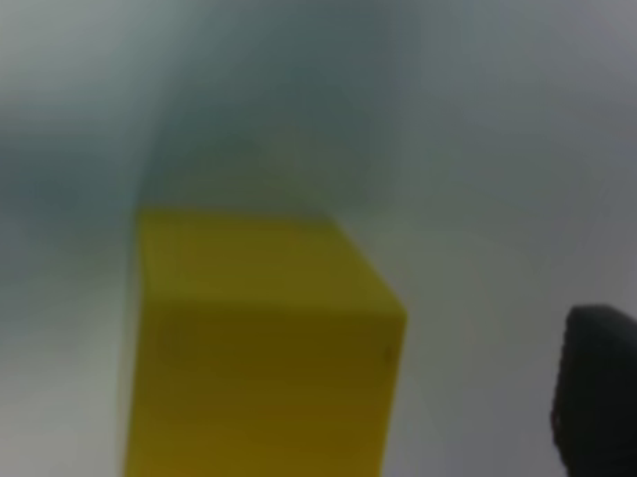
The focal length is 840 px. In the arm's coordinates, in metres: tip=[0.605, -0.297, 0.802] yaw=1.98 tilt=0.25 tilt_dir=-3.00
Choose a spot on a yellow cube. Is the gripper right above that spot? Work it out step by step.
Yellow cube: at (261, 346)
Spot straight below the gripper: (217, 356)
Gap right in the image ~ 0.005 m
Gap up in the image ~ 0.003 m
Image right, in the arm's axes = (cos(yaw), sin(yaw)) = (cos(1.98), sin(1.98)) = (-0.398, 0.917)
Image up, in the arm's axes = (-sin(yaw), cos(yaw)) = (-0.917, -0.398)
Move = gap right * image right + gap up * image up = 0.005 * (-0.398, 0.917) + 0.003 * (-0.917, -0.398) = (-0.005, 0.003) m
Goal = tip + move = (0.605, -0.297) + (-0.005, 0.003) = (0.600, -0.294) m
Distance to move = sqrt((-0.005)**2 + 0.003**2) = 0.006 m
Lined up (within 0.02 m)? 0.006 < 0.02, so yes
